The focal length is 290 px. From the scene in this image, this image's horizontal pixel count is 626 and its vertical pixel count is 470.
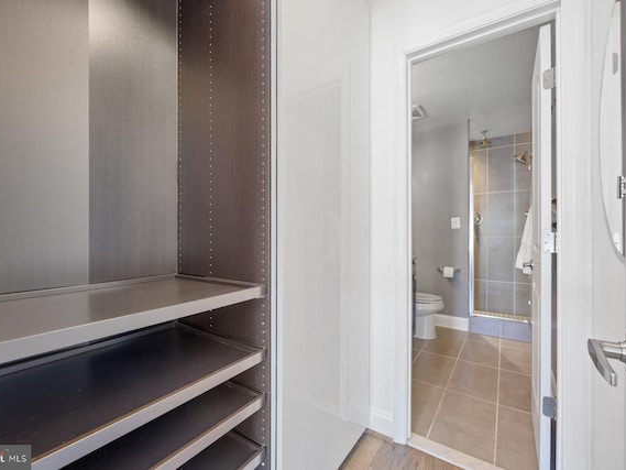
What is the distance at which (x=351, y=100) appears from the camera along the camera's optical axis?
145cm

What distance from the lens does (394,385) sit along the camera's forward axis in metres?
1.60

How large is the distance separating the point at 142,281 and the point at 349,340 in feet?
3.20

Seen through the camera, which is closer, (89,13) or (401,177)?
(89,13)

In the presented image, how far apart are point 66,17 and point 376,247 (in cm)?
158

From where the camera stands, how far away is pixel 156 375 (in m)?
0.79

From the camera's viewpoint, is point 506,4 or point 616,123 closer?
point 616,123

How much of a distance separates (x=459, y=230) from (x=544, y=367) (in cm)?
231

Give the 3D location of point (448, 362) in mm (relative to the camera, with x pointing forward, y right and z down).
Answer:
(2597, 1199, 1131)

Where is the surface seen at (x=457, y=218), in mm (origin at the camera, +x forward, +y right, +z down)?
(3461, 1701, -196)

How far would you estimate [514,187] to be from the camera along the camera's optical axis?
11.1ft

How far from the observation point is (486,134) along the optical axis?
3.52 metres

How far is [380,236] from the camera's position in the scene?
1.65 metres

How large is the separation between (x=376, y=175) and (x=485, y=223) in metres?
2.57

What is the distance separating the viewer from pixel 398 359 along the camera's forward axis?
1.57 metres

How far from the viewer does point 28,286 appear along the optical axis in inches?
33.0

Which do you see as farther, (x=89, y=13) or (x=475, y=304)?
(x=475, y=304)

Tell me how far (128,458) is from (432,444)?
1.50 meters

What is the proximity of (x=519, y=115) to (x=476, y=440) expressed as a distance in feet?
9.81

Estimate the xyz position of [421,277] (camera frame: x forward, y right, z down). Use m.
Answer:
(3.73, 1.39, 0.55)

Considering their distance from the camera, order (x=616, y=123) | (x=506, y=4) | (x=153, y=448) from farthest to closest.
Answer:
1. (x=506, y=4)
2. (x=616, y=123)
3. (x=153, y=448)

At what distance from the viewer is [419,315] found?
10.1 feet

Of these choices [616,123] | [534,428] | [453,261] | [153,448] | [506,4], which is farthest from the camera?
[453,261]
